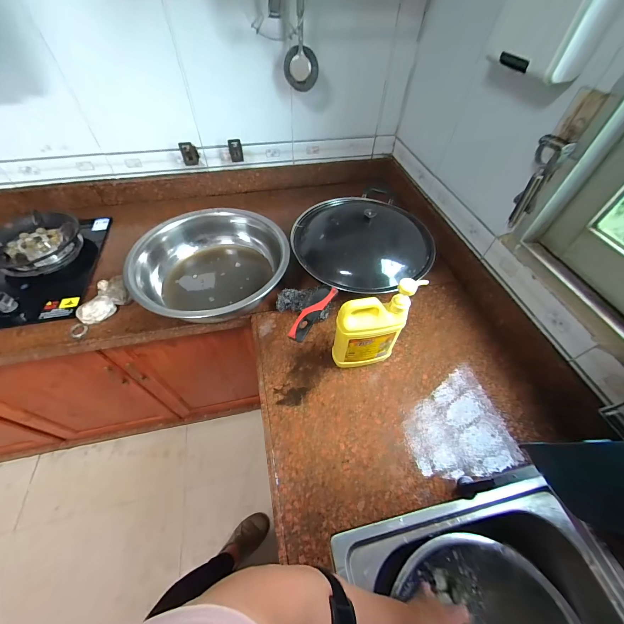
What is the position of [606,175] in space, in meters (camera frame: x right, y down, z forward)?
(0.494, -0.229, 0.468)

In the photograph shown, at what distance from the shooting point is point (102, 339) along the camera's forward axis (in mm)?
653

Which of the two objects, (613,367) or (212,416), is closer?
(613,367)

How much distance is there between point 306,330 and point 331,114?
78.4 cm

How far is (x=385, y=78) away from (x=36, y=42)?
35.10 inches

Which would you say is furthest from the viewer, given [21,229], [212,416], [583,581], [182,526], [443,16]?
[212,416]

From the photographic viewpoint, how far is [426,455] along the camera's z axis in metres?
0.528

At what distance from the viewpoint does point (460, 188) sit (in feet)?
2.388

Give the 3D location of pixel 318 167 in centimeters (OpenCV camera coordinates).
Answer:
(2.3, -51.5, 99.8)

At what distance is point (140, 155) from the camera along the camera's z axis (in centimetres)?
89.2

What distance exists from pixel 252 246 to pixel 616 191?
0.719 meters

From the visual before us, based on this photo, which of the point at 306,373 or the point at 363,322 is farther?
the point at 306,373

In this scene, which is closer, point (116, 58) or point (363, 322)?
point (363, 322)

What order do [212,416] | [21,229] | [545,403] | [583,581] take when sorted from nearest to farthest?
[583,581] → [545,403] → [21,229] → [212,416]

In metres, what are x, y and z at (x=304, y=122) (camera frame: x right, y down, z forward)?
(-0.024, -0.618, 0.911)

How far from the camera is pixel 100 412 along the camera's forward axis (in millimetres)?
1019

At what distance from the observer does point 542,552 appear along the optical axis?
49.1 cm

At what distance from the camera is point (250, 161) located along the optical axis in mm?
968

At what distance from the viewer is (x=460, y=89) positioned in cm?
69.7

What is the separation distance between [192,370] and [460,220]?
3.033 ft

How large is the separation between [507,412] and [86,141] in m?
1.306

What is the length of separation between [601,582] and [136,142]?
4.710 feet

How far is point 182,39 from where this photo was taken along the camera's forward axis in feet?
2.320
